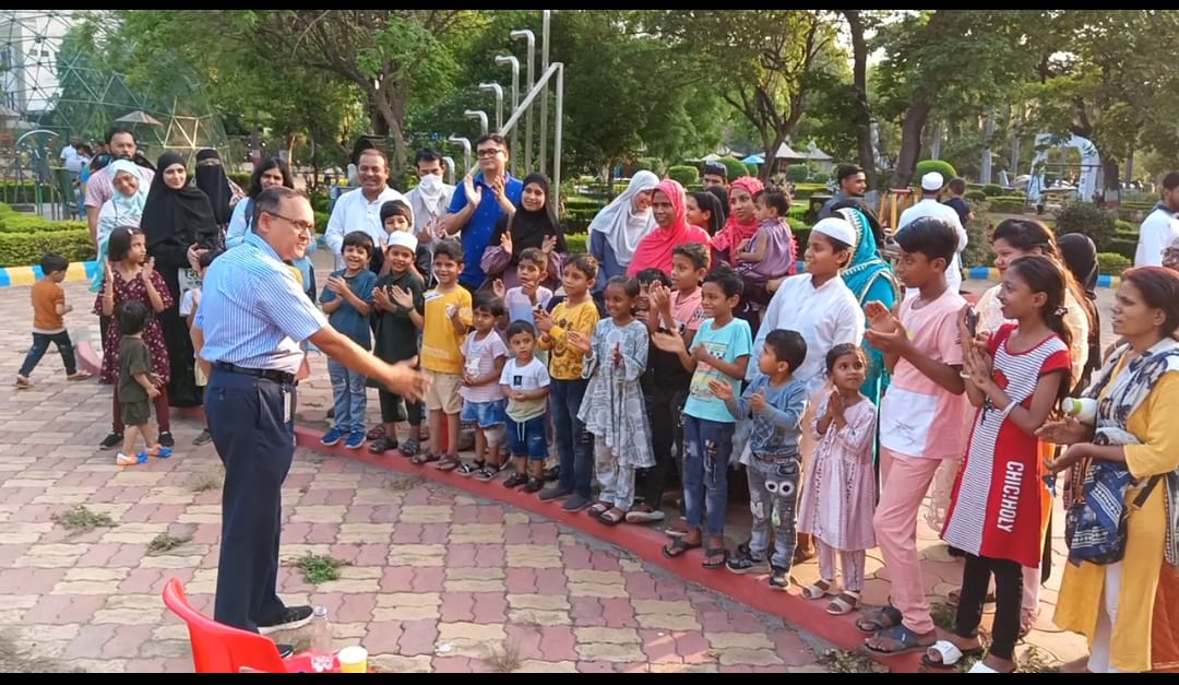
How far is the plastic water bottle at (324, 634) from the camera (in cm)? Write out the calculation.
Opposite edges: (315, 607), (329, 672)
Actual span ≈ 25.1 cm
Span in pixels = √((329 - 315)² + (672 - 607)²) = 66 px
Focal length ≈ 900 px
Depth = focal length × actual span / span in pixels = 900 × 25.1 / 66 = 342.3 cm
